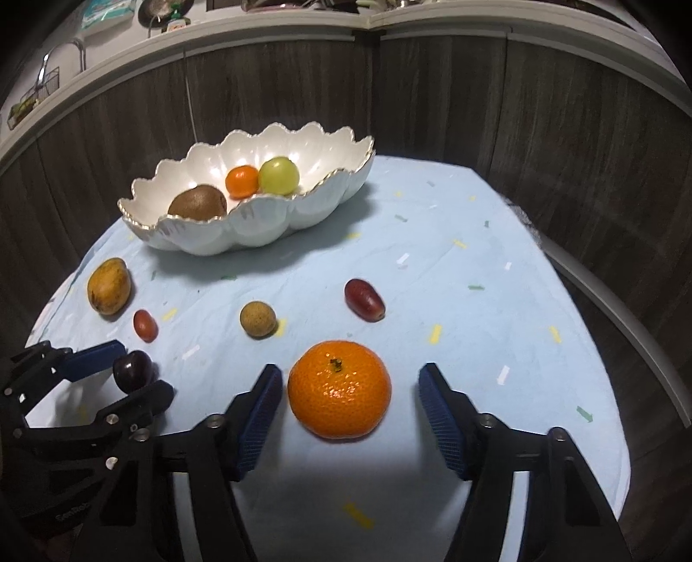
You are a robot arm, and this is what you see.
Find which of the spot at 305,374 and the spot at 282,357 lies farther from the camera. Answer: That's the spot at 282,357.
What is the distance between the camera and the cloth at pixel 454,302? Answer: Looks like 17.4 centimetres.
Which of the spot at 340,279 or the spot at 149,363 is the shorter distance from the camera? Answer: Should be the spot at 149,363.
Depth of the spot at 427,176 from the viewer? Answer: Approximately 34.7 centimetres.
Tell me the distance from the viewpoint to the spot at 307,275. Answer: Approximately 19.9 centimetres.
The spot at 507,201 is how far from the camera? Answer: The depth is 31.2 centimetres.
